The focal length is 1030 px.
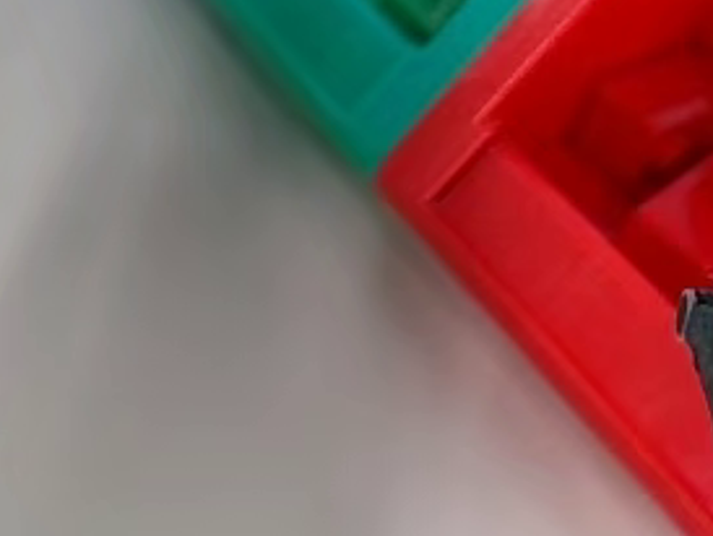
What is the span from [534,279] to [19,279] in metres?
0.114

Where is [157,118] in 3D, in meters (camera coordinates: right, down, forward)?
(-0.052, -0.039, 0.266)

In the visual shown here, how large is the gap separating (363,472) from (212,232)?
0.070 m

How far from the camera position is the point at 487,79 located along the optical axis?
0.218m

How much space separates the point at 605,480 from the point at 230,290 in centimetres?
9.1

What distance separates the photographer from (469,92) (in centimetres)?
22.0

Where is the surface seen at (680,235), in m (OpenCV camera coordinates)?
(0.068, -0.007, 0.220)

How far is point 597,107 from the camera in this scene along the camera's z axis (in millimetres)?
240

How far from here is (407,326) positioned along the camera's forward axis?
0.235 m

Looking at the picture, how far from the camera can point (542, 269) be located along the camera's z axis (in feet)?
0.706

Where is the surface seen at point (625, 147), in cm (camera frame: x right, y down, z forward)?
(6.1, -2.8, 23.8)

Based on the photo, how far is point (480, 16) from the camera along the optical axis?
0.222 metres

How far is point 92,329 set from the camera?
223mm

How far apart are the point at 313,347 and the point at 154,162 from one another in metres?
0.067

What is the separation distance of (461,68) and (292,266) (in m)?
0.060

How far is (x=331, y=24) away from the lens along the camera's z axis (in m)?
0.243

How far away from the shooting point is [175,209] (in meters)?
0.247
